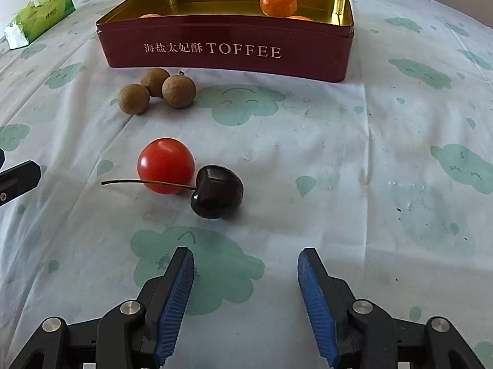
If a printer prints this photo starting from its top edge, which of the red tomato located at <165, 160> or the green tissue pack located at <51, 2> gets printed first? the green tissue pack
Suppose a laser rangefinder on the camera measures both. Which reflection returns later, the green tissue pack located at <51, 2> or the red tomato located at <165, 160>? the green tissue pack
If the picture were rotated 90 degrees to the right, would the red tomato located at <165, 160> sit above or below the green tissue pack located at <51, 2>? below
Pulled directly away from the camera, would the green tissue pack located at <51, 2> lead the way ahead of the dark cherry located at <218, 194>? yes
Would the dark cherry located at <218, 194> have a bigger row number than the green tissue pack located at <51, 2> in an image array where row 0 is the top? yes
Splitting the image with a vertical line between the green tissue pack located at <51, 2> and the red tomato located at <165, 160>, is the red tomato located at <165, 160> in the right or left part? right
